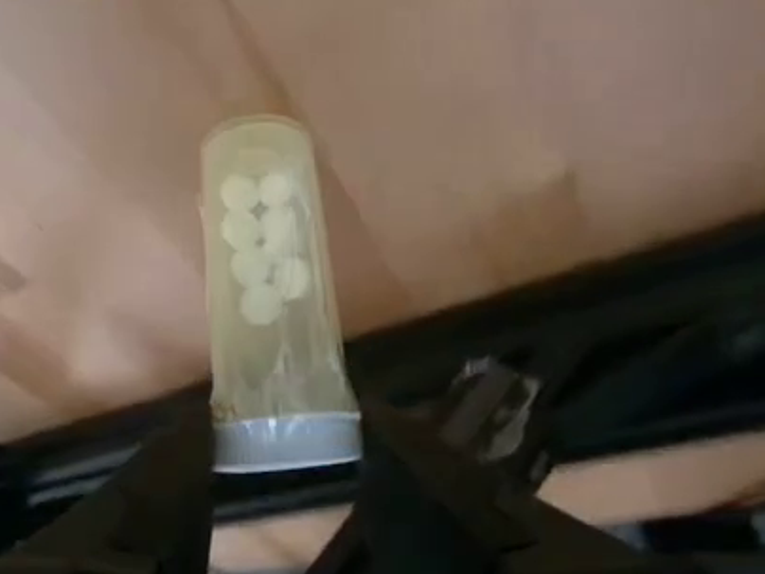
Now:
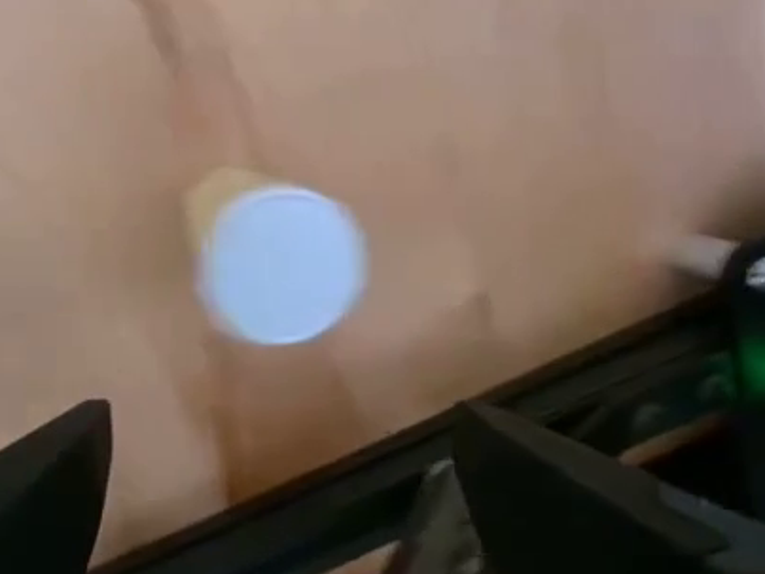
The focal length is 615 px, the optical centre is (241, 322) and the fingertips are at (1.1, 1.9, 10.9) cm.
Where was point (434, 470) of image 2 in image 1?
[468, 372]
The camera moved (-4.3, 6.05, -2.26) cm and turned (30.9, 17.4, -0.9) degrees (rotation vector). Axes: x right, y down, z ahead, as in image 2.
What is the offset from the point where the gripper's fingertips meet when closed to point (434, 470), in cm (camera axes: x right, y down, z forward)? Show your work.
Same point in image 1: (468, 372)
Lens distortion: small
Corrected for the turn = (468, 372) rotated by (-30.9, -17.4, 0.9) degrees = (289, 748)
Parallax in y = 748 - 470 = 278 px
Pixels from centre = 748 - 322 = 426 px
Depth = (focal length * move down - pixels from centre * move ahead) / parallax = (615 * 6.05 - 426 * (-2.26)) / 278 = (3720.75 - (-962.76)) / 278 = 4683.51 / 278 = 16.8 cm
Right of the camera = (x - centre x) * depth / focal length = (434 - 241) * 16.8 / 615 = 5.3 cm
Down from the camera = (y - centre y) * depth / focal length = (470 - 322) * 16.8 / 615 = 4.0 cm
From the fingertips = (right, down, depth) - fingertips = (5.3, 4.0, 16.8) - (1.1, 1.9, 10.9) = (4.2, 2.1, 5.9) cm
Between the fingers? no
